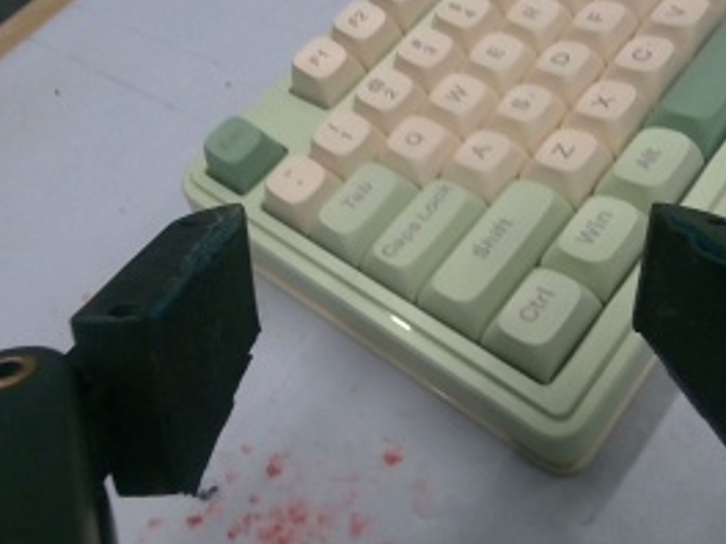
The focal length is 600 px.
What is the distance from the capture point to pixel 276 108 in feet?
0.633

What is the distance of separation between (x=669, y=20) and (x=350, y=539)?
0.520 ft

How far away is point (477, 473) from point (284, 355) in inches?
2.63

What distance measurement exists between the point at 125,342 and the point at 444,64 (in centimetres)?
13.1

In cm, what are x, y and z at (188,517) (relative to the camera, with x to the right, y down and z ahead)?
(-4.5, 6.5, 15.9)

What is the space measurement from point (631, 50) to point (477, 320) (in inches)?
3.44

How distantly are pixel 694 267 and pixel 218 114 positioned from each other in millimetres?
211

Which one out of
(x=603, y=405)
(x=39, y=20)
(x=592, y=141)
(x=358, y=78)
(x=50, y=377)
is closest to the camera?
(x=50, y=377)

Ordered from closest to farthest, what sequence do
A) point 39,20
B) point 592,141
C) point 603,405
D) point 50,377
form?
point 50,377, point 603,405, point 592,141, point 39,20

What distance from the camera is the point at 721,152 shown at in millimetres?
138

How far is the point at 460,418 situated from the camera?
14.8 cm

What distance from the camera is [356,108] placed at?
0.576 ft

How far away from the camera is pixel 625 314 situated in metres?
0.125

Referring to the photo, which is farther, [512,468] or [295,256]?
[295,256]

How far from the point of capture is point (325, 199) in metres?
0.163

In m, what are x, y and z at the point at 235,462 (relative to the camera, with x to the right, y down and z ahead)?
(-0.034, 0.052, 0.163)

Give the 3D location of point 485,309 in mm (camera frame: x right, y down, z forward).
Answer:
(28, 8, 131)

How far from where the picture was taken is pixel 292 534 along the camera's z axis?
0.146m

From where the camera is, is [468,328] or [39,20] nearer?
[468,328]

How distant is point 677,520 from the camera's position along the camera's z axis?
119mm

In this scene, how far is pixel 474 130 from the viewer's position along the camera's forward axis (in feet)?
0.535

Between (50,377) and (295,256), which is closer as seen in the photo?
(50,377)

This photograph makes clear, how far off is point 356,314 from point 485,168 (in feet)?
0.161
